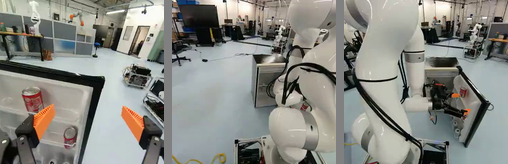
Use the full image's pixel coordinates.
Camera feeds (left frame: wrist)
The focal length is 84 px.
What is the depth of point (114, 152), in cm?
80.6
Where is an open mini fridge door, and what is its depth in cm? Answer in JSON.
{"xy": [94, 102], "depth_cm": 32.5}
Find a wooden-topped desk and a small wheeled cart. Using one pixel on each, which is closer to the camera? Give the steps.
Wooden-topped desk: pixel (19, 34), depth ≈ 217.7 cm
Small wheeled cart: pixel (137, 75), depth ≈ 197.1 cm
Depths: 197.1 < 217.7
Answer: small wheeled cart
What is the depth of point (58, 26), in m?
2.888
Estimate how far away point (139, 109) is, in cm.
140.0
